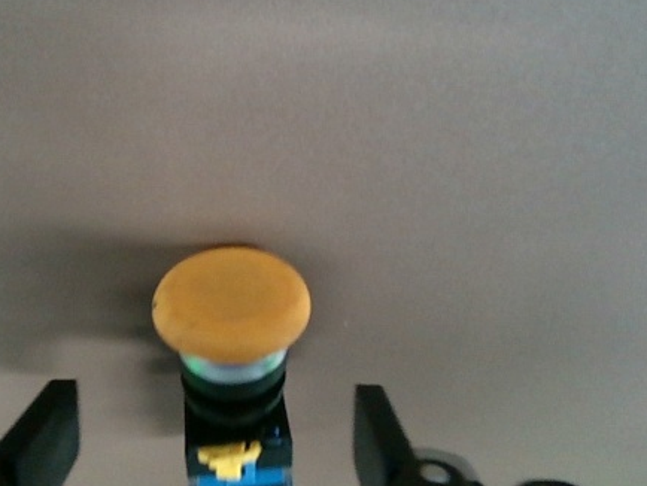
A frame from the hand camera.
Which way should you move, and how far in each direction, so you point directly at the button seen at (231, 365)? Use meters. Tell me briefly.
That's 0.005 metres to the right and 0.026 metres up.

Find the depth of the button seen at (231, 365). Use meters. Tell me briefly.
I'd say 0.139 metres.

